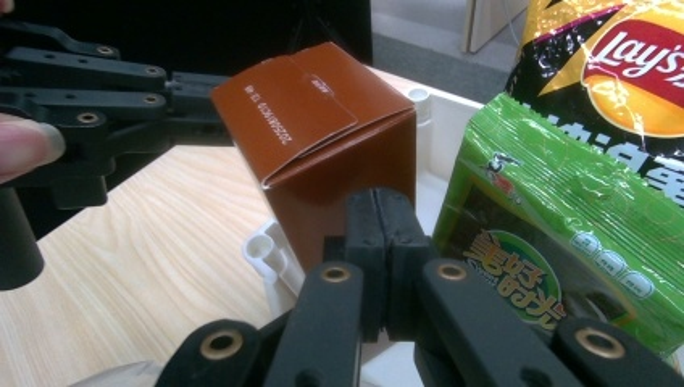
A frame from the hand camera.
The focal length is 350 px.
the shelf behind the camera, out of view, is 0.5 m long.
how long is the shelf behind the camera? the shelf behind the camera is 0.5 m long.
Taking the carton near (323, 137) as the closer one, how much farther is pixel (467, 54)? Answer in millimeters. Roughly 1465 mm
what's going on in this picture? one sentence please a black gripper is in front of a brown box, a green snack packet and a lay's bag around a white plastic container on a wooden table, with a hand and another black mechanism at the left.
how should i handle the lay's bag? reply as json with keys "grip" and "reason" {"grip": "gentle pinch on the edge of the bag", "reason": "the bag is soft and squeezing it hard could crush what's inside"}
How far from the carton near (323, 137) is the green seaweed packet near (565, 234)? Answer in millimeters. Roughly 110 mm
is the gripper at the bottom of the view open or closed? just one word closed
